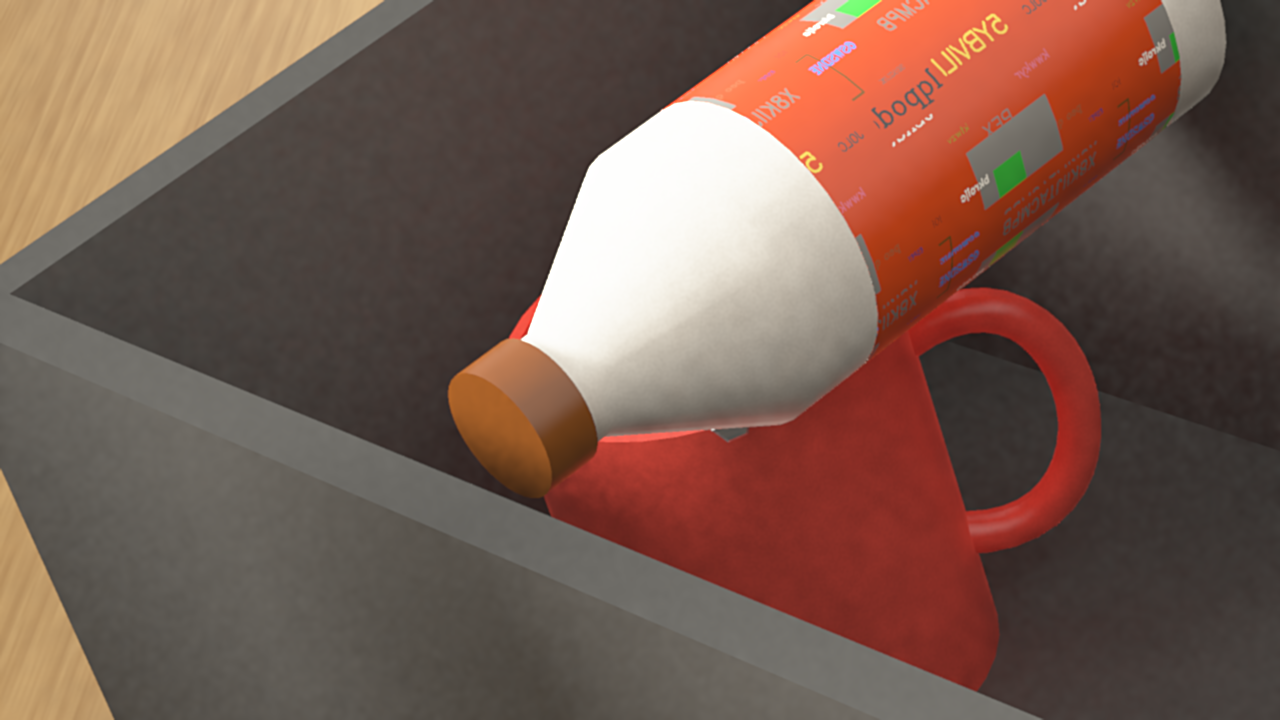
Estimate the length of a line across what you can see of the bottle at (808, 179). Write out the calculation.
Real size ≈ 6.7 cm
Endpoints: (722, 67), (918, 320)
Apparent size = sqrt((918 - 722)^2 + (320 - 67)^2) = 320 px
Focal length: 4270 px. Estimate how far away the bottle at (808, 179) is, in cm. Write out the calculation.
Distance from the camera = focal length * real size / apparent size = 4270 * 6.7 / 320 = 89.4 cm
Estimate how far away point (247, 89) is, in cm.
134.8
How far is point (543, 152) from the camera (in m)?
1.006
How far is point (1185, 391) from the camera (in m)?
1.040
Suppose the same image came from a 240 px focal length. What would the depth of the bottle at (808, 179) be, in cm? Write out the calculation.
Distance from the camera = focal length * real size / apparent size = 240 * 6.7 / 320 = 5.0 cm
